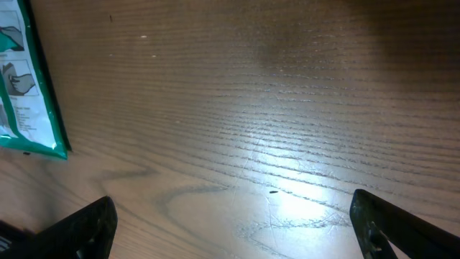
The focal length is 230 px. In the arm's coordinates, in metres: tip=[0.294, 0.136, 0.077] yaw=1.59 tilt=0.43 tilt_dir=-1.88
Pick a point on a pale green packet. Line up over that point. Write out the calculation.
Pale green packet: pixel (32, 132)
Going straight down, the gripper lands at: (276, 143)
Gap right in the picture ≈ -0.293 m
Gap up in the picture ≈ -0.025 m, after correcting for the viewing angle (in raw pixels, the point is above the landing spot)
Picture right, in the arm's axes = (cos(yaw), sin(yaw)) = (cos(1.59), sin(1.59)) = (-0.019, 1.000)
Picture up, in the arm's axes = (-sin(yaw), cos(yaw)) = (-1.000, -0.019)
Move = gap right × picture right + gap up × picture up = -0.293 × (-0.019, 1.000) + (-0.025) × (-1.000, -0.019) = (0.031, -0.293) m
Target = tip + move = (0.294, 0.136) + (0.031, -0.293) = (0.325, -0.157) m
Length of the move = √(0.031² + (-0.293)²) = 0.295 m
Lined up to begin with (within 0.02 m)? 0.295 ≥ 0.02, so no
